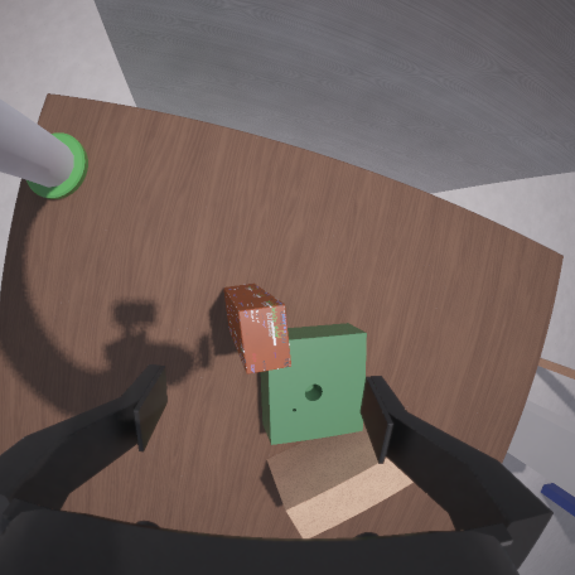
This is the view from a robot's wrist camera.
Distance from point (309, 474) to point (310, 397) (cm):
10.9 centimetres
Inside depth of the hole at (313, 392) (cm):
3.5 centimetres
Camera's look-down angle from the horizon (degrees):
75°
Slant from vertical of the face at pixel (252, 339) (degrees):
90°
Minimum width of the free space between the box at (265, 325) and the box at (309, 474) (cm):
20.2 centimetres
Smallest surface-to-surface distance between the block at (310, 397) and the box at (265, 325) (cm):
0.7 centimetres
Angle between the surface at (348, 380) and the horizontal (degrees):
0°
